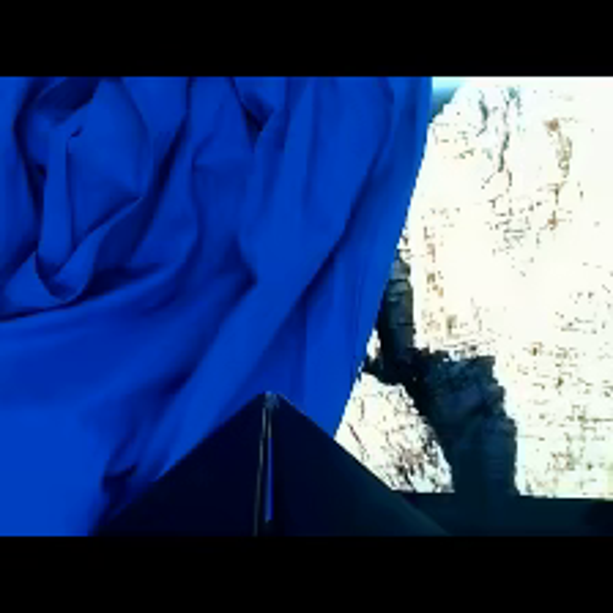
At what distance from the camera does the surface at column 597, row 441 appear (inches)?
14.6 inches

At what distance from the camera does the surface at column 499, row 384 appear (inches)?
14.9 inches

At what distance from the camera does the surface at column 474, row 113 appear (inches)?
14.7 inches

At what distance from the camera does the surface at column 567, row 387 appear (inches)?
14.7 inches

